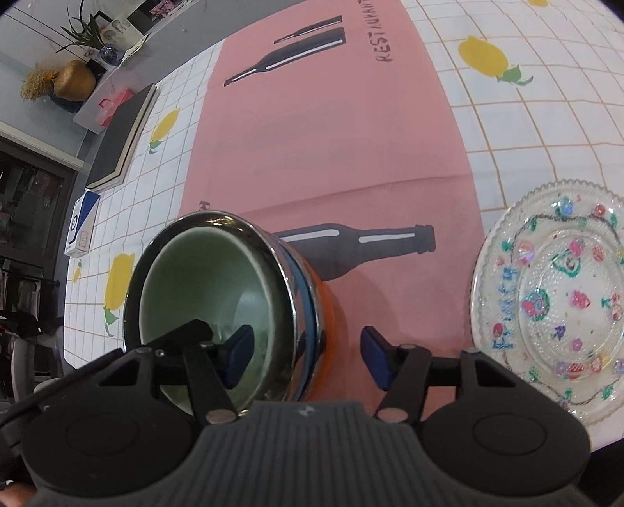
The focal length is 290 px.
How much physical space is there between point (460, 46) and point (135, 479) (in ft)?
1.14

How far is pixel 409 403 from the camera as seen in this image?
6.2 cm

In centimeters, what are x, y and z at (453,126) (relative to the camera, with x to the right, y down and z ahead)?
(11.4, -10.7, 19.0)

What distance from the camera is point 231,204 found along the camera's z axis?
270 millimetres

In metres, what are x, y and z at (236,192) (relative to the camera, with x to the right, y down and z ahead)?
(-0.068, -0.069, 0.271)

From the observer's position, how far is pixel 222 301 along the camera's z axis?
0.16m

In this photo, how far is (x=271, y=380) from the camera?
4.36 inches

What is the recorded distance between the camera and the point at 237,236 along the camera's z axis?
131 millimetres

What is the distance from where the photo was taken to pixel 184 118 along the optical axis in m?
0.36

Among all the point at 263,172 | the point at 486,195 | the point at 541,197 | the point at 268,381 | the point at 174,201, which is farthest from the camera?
the point at 174,201

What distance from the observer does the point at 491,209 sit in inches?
6.61

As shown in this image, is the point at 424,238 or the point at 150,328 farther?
the point at 424,238

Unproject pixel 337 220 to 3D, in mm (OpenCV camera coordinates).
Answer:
(23, -33, 218)

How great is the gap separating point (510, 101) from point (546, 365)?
20.2cm

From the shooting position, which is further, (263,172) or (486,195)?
(263,172)

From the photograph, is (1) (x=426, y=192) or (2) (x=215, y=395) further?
(1) (x=426, y=192)

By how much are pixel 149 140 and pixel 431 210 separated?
17.00 inches

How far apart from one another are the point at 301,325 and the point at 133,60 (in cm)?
192.5

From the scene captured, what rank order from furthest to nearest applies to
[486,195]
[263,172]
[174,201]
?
[174,201]
[263,172]
[486,195]

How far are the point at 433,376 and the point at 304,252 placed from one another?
15.4 centimetres

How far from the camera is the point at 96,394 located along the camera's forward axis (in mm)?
54

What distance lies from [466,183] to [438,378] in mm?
151

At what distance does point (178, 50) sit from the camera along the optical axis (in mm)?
1197
